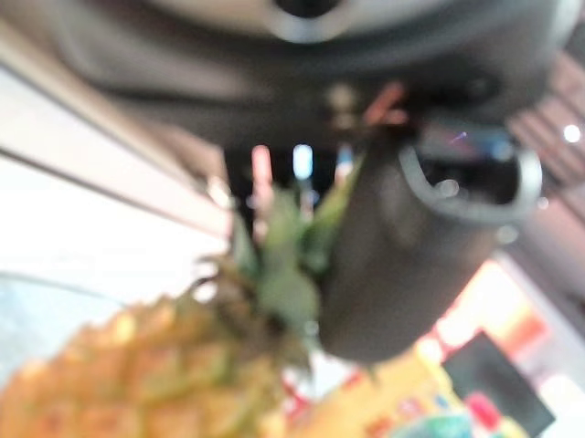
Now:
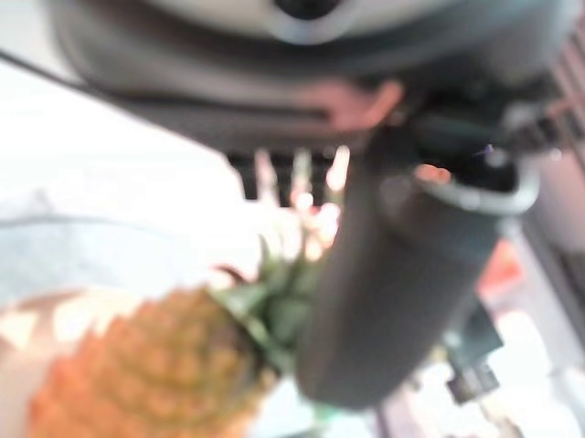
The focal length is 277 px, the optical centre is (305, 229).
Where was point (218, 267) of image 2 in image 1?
moved
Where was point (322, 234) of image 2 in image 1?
hidden
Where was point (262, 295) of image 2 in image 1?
moved
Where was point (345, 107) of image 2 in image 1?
moved
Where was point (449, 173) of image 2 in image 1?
moved
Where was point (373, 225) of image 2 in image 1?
on the gripper
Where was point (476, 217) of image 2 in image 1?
on the gripper
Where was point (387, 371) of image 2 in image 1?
on the gripper
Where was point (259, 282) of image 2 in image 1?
moved
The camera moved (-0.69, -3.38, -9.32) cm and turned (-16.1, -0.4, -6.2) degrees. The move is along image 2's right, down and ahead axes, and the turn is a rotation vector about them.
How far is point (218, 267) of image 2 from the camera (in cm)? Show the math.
In image 1: it moved, so can't triangulate
Estimated depth ≈ 14.0 cm
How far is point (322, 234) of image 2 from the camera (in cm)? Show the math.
In image 1: hidden, so can't triangulate
Estimated depth ≈ 13.4 cm
